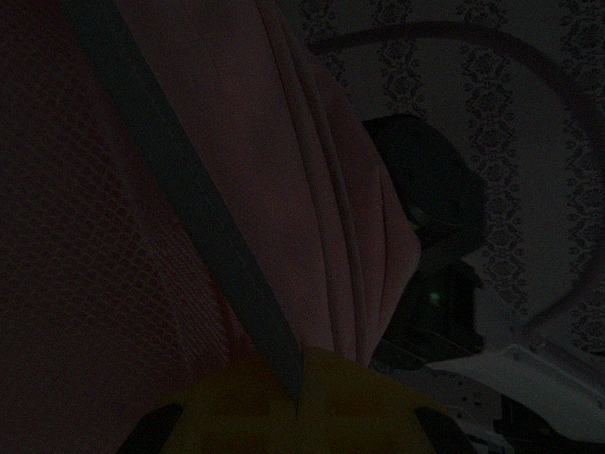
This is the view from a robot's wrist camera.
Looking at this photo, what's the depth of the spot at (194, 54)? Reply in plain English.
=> The camera depth at the spot at (194, 54) is 94 mm.
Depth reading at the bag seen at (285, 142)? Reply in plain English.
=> The distance from the camera to the bag seen at (285, 142) is 122 mm.
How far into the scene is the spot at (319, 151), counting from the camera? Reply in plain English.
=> The spot at (319, 151) appears at a camera distance of 131 mm.
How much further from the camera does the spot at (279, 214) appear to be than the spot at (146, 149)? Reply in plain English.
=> Measured from the camera, the spot at (279, 214) sits behind the spot at (146, 149) by 46 mm.
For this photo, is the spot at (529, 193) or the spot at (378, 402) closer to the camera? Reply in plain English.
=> Of the spot at (529, 193) and the spot at (378, 402), the one in front from the camera's view is the spot at (378, 402).
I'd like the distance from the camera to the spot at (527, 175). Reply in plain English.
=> The range from the camera to the spot at (527, 175) is 617 mm.
